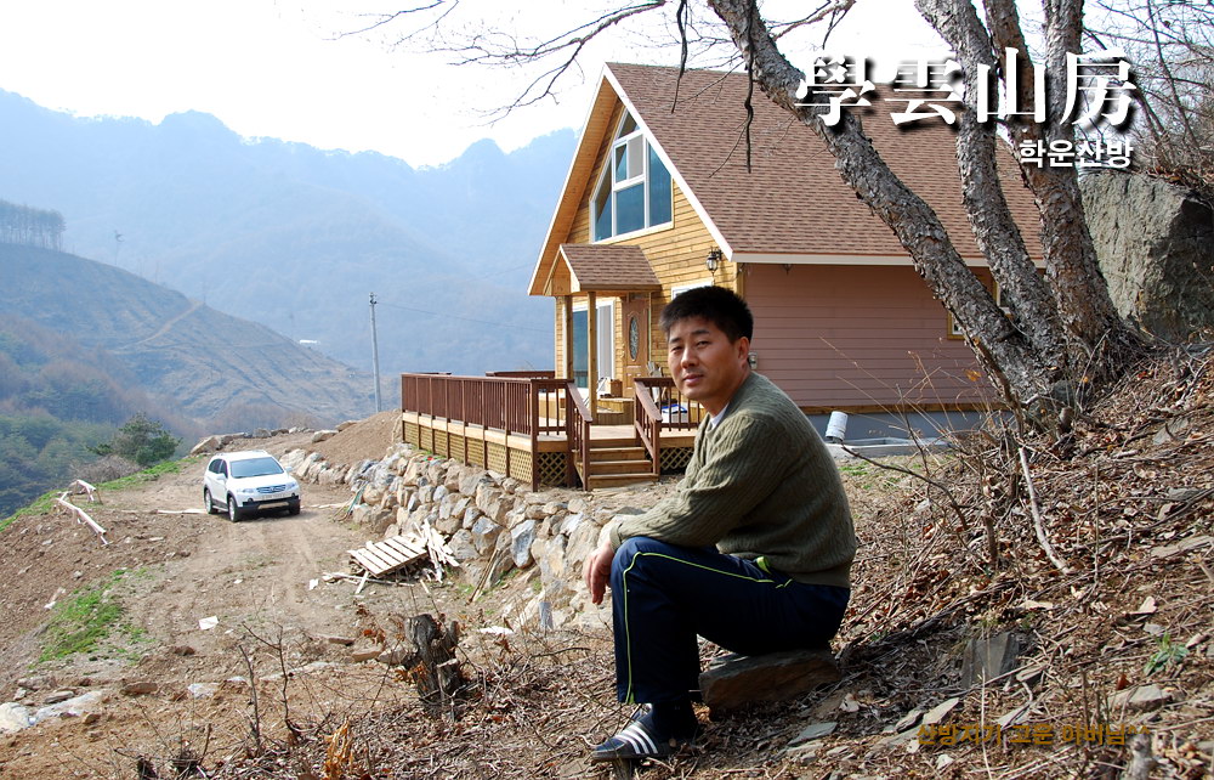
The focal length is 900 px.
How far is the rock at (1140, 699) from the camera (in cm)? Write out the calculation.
Edges: (1108, 703), (1171, 694)
Physical size ≈ 17.9 cm
Size in the image = √((1171 − 1108)² + (703 − 694)²) = 64 px
Depth = focal length × physical size ÷ size in the image = 900 × 17.9 ÷ 64 = 251.7 cm
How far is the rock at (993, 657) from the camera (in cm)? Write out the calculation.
Edges: (962, 660), (1016, 660)
Physical size ≈ 18.4 cm
Size in the image = 1016 − 962 = 54 px
Depth = focal length × physical size ÷ size in the image = 900 × 18.4 ÷ 54 = 306.7 cm
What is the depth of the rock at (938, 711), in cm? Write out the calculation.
Edges: (921, 724), (960, 698)
Physical size ≈ 15.2 cm
Size in the image = √((960 − 921)² + (724 − 698)²) = 47 px
Depth = focal length × physical size ÷ size in the image = 900 × 15.2 ÷ 47 = 291.1 cm
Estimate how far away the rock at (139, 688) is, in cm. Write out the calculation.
Edges: (120, 689), (158, 687)
Physical size ≈ 35.4 cm
Size in the image = √((158 − 120)² + (689 − 687)²) = 38 px
Depth = focal length × physical size ÷ size in the image = 900 × 35.4 ÷ 38 = 838.4 cm
